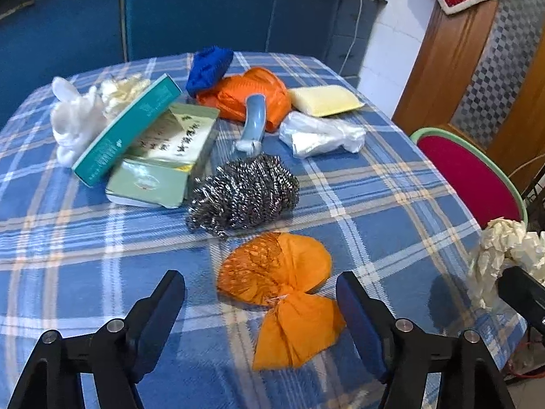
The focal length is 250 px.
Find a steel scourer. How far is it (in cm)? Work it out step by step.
Location: (244, 194)
Edge pixels: (187, 214), (294, 175)
Apparent size = sqrt((294 - 187)^2 + (214 - 175)^2) = 114 px
Physical size: about 6.4 cm
Depth = focal length * physical size / apparent size = 250 * 6.4 / 114 = 14.0 cm
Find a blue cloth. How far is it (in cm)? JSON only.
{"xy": [209, 65], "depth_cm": 19.8}
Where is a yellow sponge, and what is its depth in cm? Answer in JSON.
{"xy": [325, 100], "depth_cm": 25.6}
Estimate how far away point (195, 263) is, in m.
0.138
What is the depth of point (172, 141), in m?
0.169
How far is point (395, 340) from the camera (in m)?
0.068
